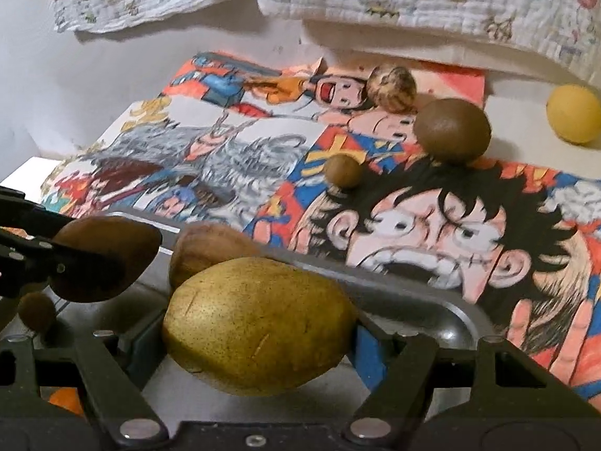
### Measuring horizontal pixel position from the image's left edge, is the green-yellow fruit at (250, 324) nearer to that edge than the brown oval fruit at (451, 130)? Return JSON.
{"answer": "yes"}

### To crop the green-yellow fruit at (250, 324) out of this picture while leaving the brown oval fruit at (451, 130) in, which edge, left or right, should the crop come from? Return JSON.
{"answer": "left"}

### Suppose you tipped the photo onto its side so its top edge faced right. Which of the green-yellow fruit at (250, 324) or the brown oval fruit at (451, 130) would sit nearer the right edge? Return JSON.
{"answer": "the brown oval fruit"}

